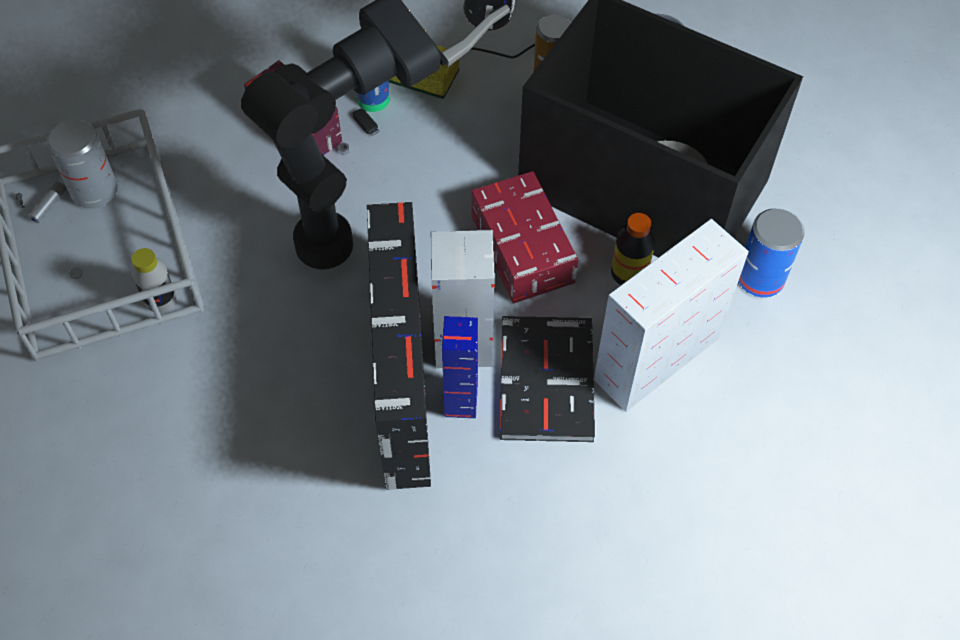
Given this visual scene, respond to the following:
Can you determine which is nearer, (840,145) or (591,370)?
(591,370)

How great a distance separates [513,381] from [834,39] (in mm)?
792

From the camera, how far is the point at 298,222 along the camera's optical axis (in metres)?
1.683

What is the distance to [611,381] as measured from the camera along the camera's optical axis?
1555mm

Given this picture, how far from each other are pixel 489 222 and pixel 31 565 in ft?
2.349

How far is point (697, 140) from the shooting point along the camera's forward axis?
1767 mm

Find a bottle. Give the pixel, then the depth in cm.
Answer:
[152, 278], 158.4 cm

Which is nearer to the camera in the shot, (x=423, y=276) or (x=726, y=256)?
(x=726, y=256)

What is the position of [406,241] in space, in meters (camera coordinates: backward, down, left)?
(-1.476, -0.094, 0.088)

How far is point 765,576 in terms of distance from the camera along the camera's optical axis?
146.3cm

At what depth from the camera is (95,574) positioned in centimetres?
146.1

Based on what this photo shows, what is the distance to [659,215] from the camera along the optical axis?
1.620m

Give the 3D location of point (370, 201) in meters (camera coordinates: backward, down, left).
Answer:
(-1.743, -0.168, 0.155)

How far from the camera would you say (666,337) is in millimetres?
1468

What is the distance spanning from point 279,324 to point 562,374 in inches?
15.07

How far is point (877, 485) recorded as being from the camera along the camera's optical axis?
152.4cm

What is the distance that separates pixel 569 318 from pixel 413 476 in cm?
30.9
